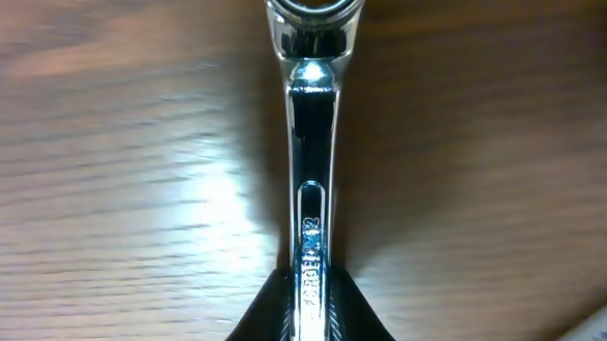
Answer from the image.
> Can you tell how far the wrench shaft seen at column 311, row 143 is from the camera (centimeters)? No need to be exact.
7 centimeters
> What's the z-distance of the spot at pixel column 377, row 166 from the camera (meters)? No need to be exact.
0.08 meters
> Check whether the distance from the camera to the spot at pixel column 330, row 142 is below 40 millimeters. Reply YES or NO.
NO
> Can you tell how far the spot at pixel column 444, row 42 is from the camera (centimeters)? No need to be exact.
7 centimeters
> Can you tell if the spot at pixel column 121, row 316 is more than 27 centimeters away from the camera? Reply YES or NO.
NO
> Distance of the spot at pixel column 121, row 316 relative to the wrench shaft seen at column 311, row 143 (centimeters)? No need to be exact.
9 centimeters
